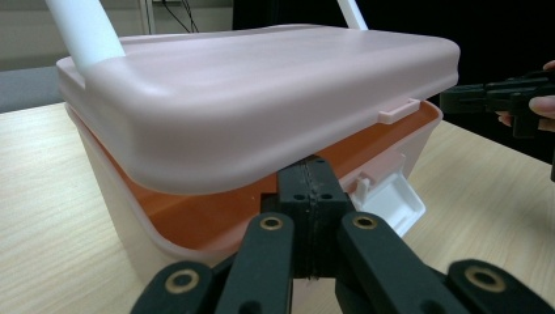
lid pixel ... (262, 98)
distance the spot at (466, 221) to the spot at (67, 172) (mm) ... 426
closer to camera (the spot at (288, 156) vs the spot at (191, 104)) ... spot at (191, 104)
